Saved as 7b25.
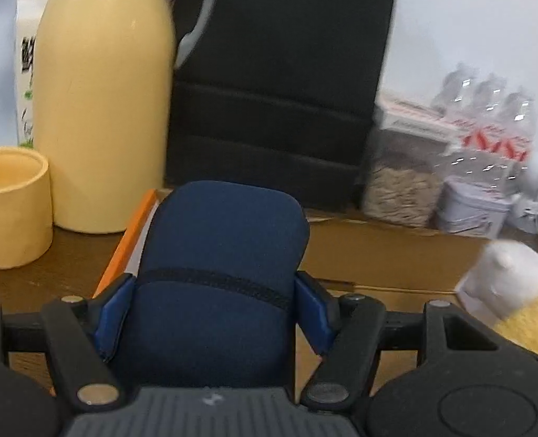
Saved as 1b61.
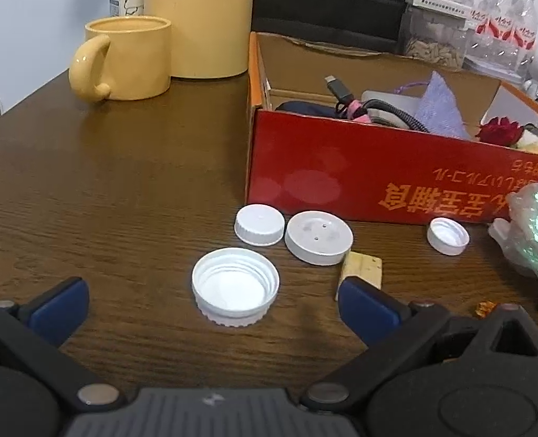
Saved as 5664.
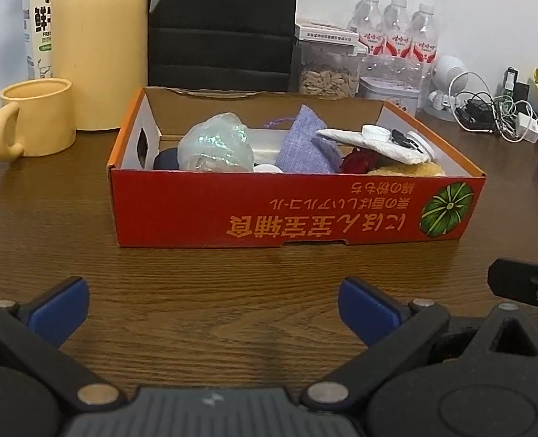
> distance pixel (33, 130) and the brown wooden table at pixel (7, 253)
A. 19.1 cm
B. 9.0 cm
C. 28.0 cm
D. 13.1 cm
A. 19.1 cm
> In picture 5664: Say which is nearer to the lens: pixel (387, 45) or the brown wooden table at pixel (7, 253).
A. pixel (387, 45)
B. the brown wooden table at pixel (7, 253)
B. the brown wooden table at pixel (7, 253)
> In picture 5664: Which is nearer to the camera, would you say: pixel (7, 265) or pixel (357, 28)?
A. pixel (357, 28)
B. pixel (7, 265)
B. pixel (7, 265)
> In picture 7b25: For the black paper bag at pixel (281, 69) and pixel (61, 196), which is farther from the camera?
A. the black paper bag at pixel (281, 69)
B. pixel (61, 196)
A. the black paper bag at pixel (281, 69)
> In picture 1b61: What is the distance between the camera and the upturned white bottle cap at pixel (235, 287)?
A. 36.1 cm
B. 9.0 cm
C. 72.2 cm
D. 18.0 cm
D. 18.0 cm
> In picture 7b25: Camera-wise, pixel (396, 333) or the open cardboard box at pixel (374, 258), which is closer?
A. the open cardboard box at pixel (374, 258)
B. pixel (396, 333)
B. pixel (396, 333)
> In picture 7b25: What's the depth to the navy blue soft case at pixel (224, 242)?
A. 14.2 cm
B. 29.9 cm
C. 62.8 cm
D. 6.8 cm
A. 14.2 cm
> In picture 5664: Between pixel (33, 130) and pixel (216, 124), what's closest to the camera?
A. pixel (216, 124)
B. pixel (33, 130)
A. pixel (216, 124)
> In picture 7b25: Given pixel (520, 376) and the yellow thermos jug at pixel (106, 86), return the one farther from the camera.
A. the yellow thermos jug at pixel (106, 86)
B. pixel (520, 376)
A. the yellow thermos jug at pixel (106, 86)
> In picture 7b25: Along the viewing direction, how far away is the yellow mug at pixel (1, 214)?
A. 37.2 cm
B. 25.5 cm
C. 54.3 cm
B. 25.5 cm
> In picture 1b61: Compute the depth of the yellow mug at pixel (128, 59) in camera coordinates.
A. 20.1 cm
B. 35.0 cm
B. 35.0 cm
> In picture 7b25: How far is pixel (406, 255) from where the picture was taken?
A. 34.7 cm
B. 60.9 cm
A. 34.7 cm
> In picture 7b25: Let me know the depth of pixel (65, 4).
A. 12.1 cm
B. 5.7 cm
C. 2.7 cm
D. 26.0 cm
D. 26.0 cm
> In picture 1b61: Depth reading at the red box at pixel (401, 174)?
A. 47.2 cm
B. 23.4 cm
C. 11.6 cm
B. 23.4 cm
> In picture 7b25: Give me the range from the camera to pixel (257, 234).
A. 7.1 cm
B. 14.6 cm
B. 14.6 cm
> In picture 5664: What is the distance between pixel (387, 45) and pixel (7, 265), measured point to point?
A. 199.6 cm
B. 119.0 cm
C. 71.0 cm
C. 71.0 cm
